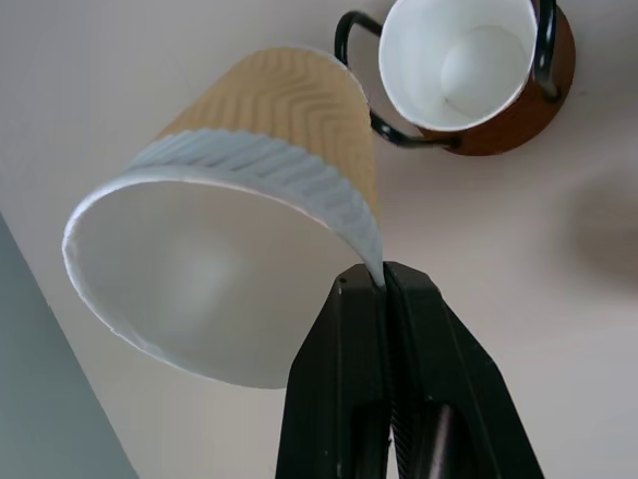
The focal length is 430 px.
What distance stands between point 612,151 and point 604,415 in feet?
0.580

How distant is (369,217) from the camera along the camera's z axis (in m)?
0.091

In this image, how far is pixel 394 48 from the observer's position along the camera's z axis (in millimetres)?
232

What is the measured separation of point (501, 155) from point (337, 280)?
0.241m

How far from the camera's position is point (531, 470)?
0.055m

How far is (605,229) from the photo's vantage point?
0.859 feet

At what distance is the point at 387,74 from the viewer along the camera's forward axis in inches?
8.95

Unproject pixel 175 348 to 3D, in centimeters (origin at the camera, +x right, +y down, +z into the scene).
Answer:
(-4.1, 3.1, 12.2)

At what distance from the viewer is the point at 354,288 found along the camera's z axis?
0.079 metres

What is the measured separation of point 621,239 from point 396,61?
0.578 ft

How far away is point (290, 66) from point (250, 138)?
0.203 ft

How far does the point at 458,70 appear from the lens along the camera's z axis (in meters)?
0.279

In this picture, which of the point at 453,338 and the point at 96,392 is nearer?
the point at 453,338

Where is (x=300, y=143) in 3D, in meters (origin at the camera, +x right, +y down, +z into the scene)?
(-0.004, -0.019, 0.083)

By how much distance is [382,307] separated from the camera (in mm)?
79

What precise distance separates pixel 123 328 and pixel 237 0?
0.327 meters

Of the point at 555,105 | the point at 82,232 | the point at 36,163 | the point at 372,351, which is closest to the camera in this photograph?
the point at 372,351

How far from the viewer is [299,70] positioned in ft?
0.423

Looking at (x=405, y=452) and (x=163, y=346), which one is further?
(x=163, y=346)

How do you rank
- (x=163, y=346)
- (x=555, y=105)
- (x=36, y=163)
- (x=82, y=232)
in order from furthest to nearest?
(x=36, y=163), (x=555, y=105), (x=163, y=346), (x=82, y=232)

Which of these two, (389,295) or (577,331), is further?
(577,331)

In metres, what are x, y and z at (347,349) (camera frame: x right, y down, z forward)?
(0.004, 0.017, 0.066)

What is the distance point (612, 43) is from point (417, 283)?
25.2 centimetres
